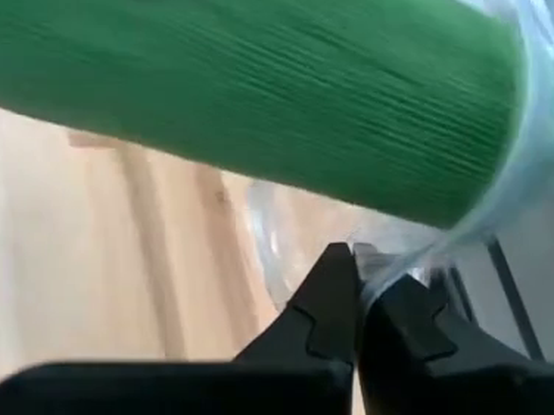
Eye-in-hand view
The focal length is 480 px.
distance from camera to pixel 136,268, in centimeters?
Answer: 27.2 centimeters
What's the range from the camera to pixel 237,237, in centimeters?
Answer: 30.5 centimeters
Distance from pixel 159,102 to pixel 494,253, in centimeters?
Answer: 169.8 centimeters
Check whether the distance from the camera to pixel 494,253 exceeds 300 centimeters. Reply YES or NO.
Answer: NO
